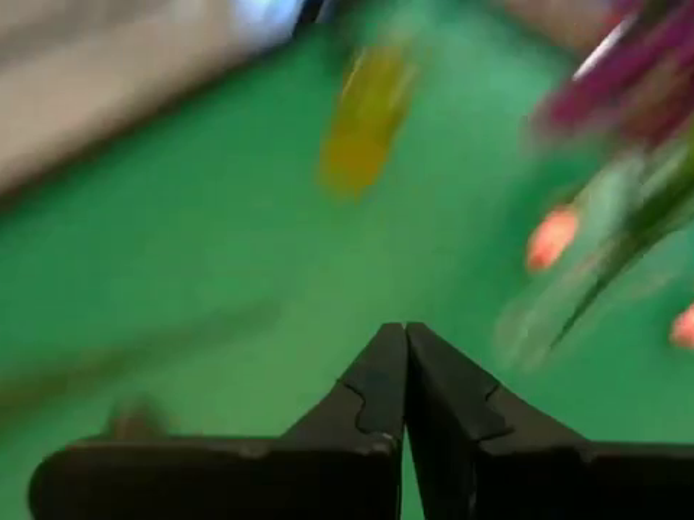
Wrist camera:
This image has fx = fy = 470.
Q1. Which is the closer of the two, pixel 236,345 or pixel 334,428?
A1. pixel 334,428

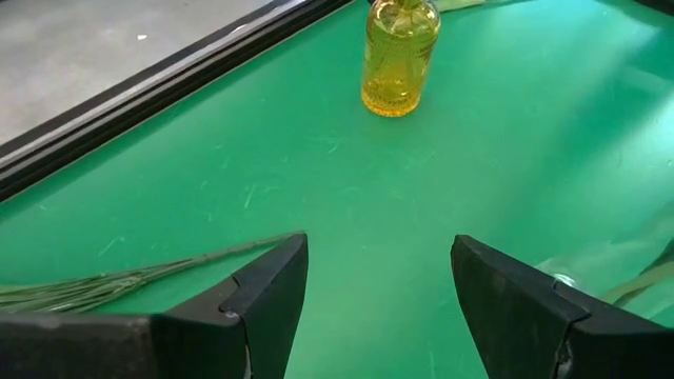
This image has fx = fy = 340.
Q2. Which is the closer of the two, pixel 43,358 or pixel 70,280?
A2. pixel 43,358

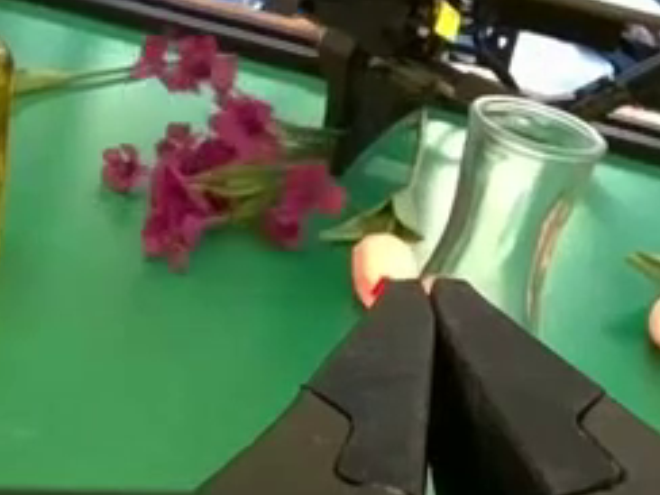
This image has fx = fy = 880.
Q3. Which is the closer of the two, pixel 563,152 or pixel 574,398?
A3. pixel 574,398

